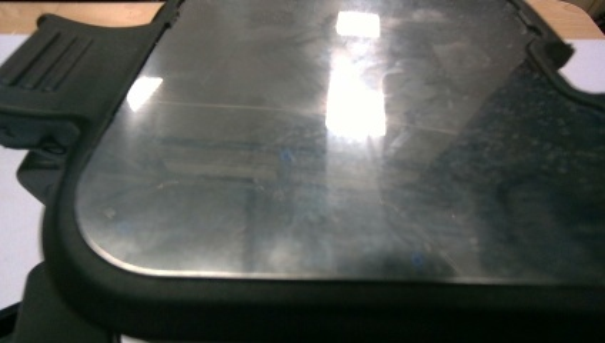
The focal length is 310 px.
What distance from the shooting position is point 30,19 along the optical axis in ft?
0.862

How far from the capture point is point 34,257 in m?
0.130

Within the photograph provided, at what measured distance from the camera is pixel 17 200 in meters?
0.147
